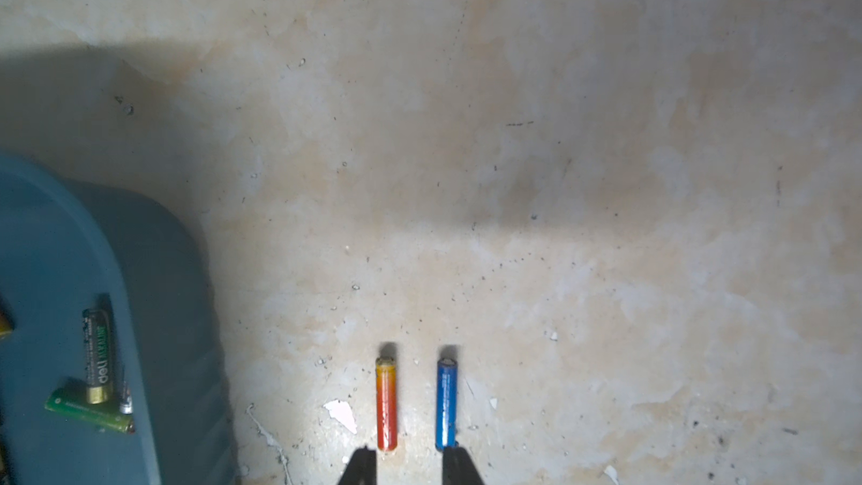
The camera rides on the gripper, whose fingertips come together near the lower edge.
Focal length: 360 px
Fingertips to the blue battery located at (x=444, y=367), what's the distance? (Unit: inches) 3.2 inches.
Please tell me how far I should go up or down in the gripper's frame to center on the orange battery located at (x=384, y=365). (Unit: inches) Down 1.2 inches.
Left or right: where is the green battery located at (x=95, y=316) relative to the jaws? Left.
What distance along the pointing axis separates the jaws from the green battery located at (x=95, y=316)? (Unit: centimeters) 8.1 centimeters.
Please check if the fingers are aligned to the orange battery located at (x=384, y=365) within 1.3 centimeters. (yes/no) No.
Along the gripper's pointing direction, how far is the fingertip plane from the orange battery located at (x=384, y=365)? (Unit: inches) 2.9 inches.
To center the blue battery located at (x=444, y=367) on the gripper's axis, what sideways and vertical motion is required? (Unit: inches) Right 1.0 inches and down 1.2 inches.
